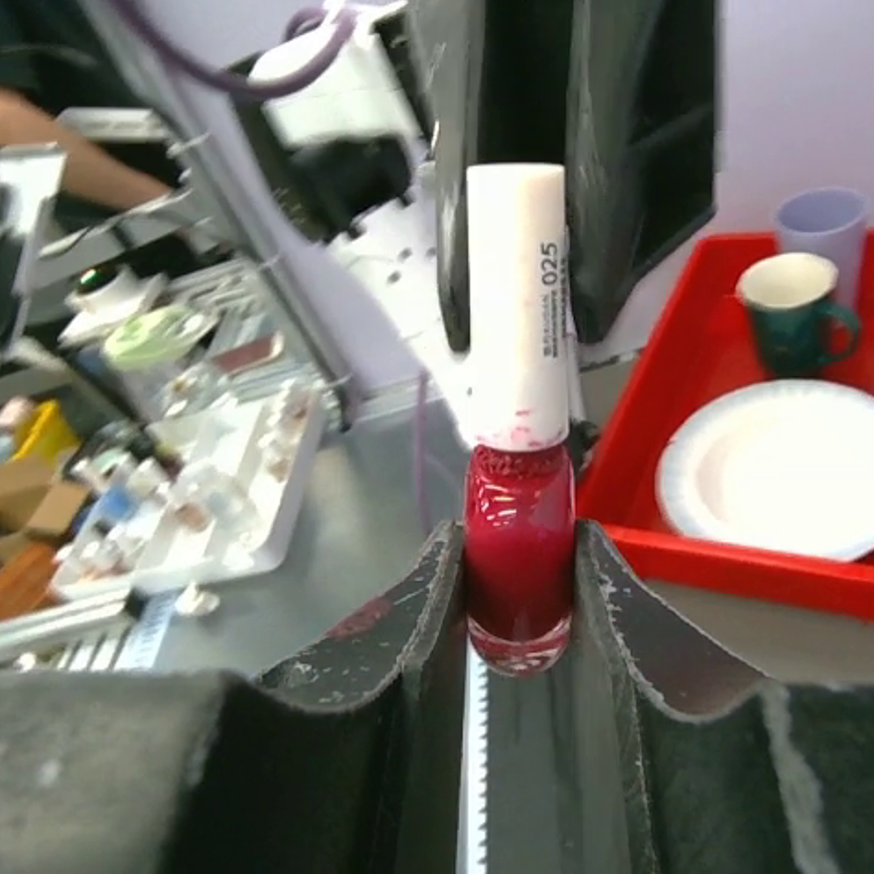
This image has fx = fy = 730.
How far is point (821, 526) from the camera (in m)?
0.574
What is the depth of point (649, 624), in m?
0.091
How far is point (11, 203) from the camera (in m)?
0.587
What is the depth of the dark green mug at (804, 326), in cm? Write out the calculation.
Actual span: about 11.9 cm
Edges: (779, 254), (820, 371)
Span in pixels = sqrt((820 - 779)^2 + (371 - 254)^2) = 124 px
Depth = focal length * actual span / span in pixels = 730 * 11.9 / 124 = 70.1 cm
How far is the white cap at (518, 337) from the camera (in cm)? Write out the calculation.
Actual span: about 4.4 cm
Edges: (518, 165), (518, 450)
Span in pixels = 450 - 165 = 285 px
Depth = focal length * actual span / span in pixels = 730 * 4.4 / 285 = 11.3 cm
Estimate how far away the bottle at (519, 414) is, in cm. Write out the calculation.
Actual span: about 8.8 cm
Edges: (519, 165), (519, 673)
Span in pixels = 673 - 165 = 508 px
Depth = focal length * actual span / span in pixels = 730 * 8.8 / 508 = 12.6 cm
